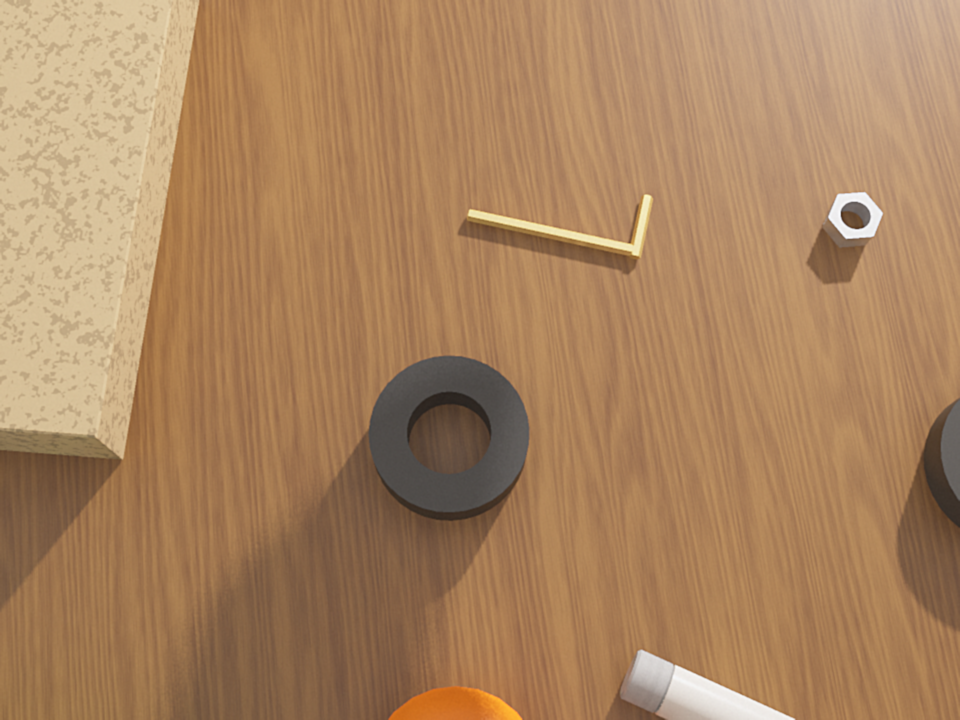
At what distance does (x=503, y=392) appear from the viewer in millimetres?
481

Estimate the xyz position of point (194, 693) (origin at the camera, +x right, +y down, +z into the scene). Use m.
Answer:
(-0.105, 0.123, 0.466)

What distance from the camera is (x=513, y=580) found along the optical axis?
480mm

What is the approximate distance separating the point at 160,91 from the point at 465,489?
0.656ft

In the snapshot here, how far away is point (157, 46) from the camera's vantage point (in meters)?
0.502

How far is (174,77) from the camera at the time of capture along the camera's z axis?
52.1 cm

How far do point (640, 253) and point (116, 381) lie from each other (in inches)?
8.38

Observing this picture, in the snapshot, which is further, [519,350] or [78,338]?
[519,350]

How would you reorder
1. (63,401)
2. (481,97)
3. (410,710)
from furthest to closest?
(481,97) → (63,401) → (410,710)

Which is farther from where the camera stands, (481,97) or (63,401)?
(481,97)

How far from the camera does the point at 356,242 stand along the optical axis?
519 millimetres

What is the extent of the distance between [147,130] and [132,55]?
0.034 m

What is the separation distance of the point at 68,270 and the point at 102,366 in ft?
0.134

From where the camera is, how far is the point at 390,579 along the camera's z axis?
0.479 metres

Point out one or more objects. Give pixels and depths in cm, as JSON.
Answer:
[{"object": "hex key", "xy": [573, 236], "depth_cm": 51.6}, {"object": "nut", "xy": [860, 209], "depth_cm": 52.1}]

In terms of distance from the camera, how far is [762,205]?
20.71 inches

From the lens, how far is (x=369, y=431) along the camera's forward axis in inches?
18.76

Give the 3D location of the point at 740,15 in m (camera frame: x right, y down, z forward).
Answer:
(0.114, -0.151, 0.552)
